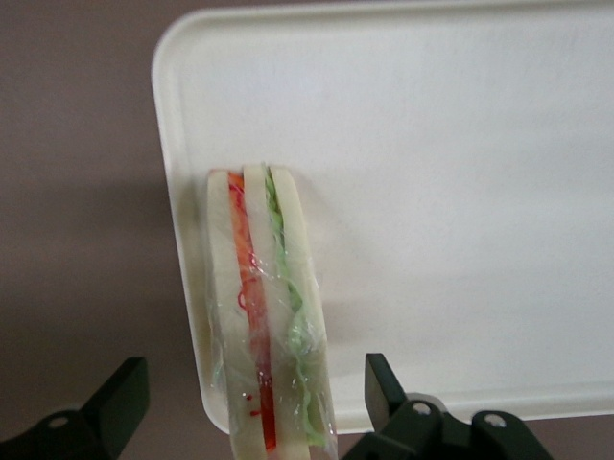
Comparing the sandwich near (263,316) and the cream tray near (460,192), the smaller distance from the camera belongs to the sandwich.
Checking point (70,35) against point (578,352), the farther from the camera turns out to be point (578,352).
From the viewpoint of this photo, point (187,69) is 20.0 centimeters away.
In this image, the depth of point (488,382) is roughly 25.9 centimeters.
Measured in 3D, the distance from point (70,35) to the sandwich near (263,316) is 18.1 centimeters.
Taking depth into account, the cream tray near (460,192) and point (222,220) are 14.2 centimeters apart.
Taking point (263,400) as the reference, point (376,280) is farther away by 8.0 centimeters.
